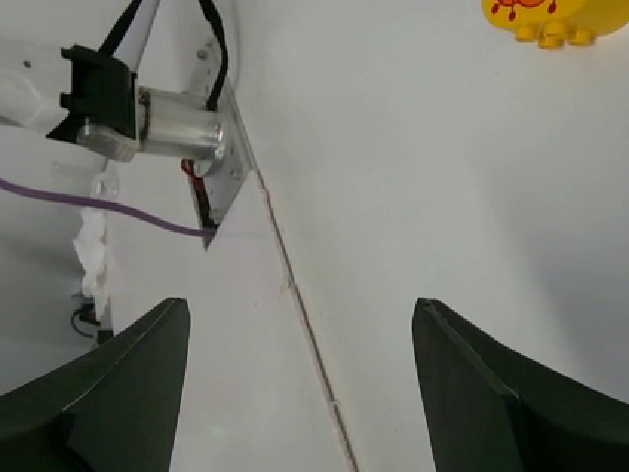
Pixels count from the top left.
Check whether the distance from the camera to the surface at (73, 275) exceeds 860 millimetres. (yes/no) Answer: Yes
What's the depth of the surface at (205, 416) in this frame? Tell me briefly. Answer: Close to 600 millimetres.
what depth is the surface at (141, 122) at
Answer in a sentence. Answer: I'd say 548 millimetres.
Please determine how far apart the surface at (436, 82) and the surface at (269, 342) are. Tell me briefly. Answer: Somewhere around 257 millimetres.
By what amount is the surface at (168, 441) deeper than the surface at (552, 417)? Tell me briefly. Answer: 53 millimetres.
